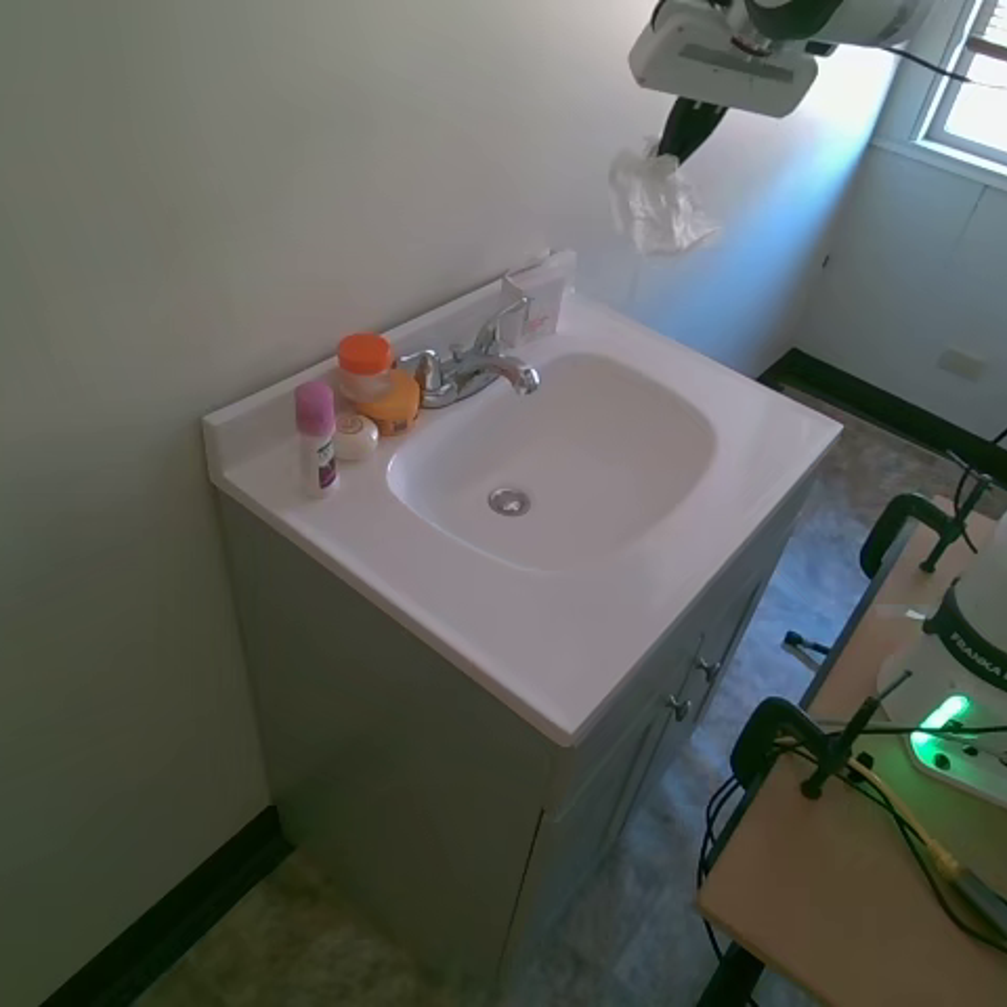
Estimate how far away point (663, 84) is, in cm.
81.7
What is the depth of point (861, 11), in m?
0.651
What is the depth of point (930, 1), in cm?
68.2
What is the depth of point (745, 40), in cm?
77.4
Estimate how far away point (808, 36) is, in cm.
66.0
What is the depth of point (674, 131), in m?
0.888
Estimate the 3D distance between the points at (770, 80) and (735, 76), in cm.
4.3
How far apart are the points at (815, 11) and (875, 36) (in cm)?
9.9
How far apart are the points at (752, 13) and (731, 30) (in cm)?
12.9
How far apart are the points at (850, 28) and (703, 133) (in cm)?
23.9
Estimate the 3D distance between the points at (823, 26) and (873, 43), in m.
0.084
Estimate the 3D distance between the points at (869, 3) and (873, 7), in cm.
0.8
